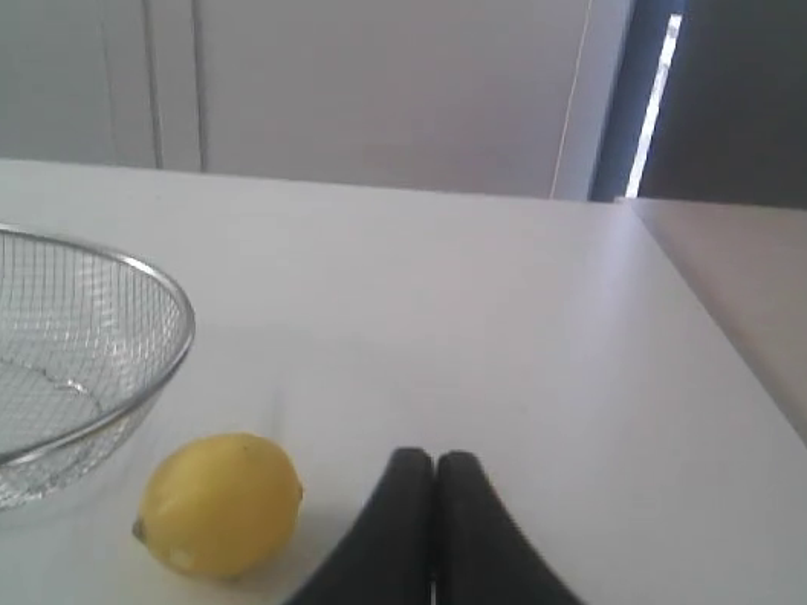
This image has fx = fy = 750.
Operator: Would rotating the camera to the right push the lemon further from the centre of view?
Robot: Yes.
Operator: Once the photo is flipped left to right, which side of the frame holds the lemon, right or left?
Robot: Right.
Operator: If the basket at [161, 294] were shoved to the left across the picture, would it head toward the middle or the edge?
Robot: The edge.
